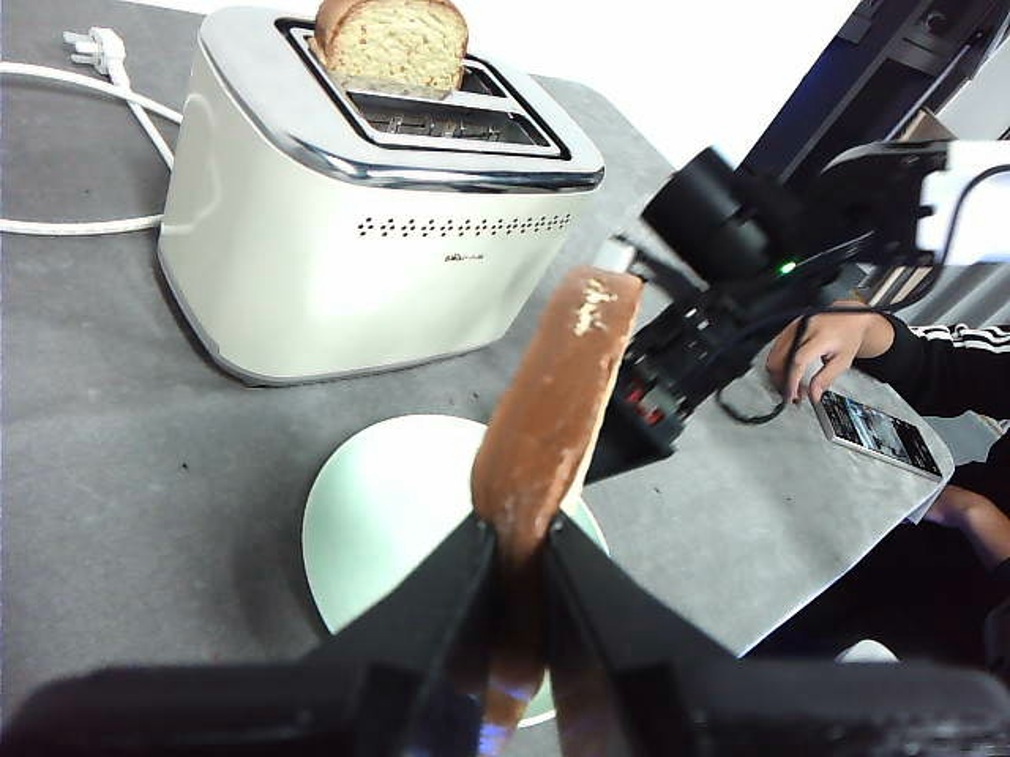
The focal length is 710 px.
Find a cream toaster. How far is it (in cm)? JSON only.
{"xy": [352, 229], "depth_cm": 37.3}
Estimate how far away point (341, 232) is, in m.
0.37
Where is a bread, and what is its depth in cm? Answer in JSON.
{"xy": [387, 40], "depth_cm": 42.0}
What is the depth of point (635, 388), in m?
0.38
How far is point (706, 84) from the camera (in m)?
1.39
